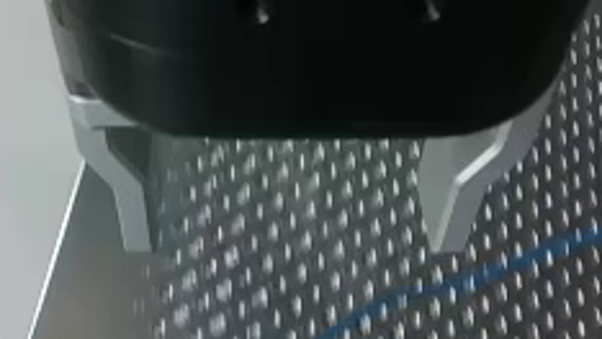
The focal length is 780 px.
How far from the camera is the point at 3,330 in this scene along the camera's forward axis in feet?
1.28

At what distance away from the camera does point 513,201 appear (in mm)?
505

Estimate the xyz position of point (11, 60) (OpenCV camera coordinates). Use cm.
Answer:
(-17.6, -6.7, 46.8)

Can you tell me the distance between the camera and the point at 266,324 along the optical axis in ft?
1.38

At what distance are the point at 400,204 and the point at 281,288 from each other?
0.316 feet

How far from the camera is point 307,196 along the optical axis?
1.530 feet

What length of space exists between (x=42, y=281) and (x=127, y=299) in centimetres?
4.7

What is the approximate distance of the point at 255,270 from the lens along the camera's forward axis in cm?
43.4

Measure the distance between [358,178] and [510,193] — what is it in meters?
0.10

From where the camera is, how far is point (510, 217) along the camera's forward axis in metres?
0.50

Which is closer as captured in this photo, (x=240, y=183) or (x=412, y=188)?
(x=240, y=183)

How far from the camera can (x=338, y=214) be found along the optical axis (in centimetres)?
46.6

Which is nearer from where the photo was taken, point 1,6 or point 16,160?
point 16,160

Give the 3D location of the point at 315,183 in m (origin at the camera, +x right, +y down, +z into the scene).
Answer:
(0.008, 0.009, 0.472)

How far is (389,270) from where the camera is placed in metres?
0.46

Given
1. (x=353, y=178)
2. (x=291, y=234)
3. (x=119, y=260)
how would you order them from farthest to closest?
(x=353, y=178) > (x=291, y=234) > (x=119, y=260)

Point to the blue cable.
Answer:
[451, 281]

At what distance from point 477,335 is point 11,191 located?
0.28 m
